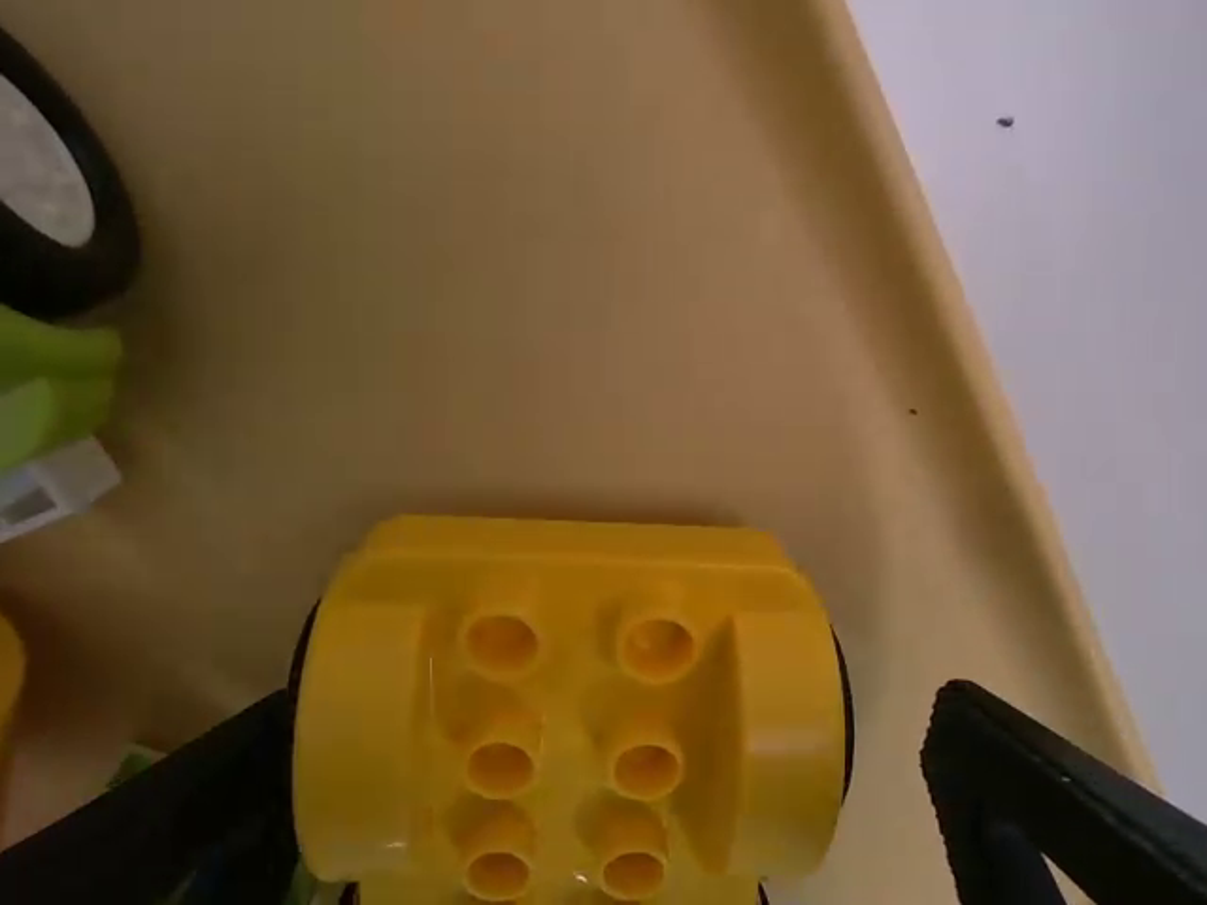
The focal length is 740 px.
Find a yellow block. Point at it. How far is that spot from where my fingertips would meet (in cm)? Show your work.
Where the fingertips would meet: pixel (623, 726), depth ~ 9.5 cm
Yellow block: pixel (576, 707), depth ~ 8.2 cm
Ahead = object depth - fingertip depth = 8.2 - 9.5 = -1.3 cm
Right of the fingertips ~ -0.5 cm
Down from the fingertips ~ -0.7 cm
Distance = sqrt(ahead**2 + right**2 + down**2) = sqrt((-1.3)**2 + (-0.5)**2 + (-0.7)**2) = 1.6 cm
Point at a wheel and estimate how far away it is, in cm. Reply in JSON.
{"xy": [42, 189], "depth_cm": 6.5}
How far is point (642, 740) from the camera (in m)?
0.08
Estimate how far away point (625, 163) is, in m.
0.08
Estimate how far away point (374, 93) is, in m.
0.08
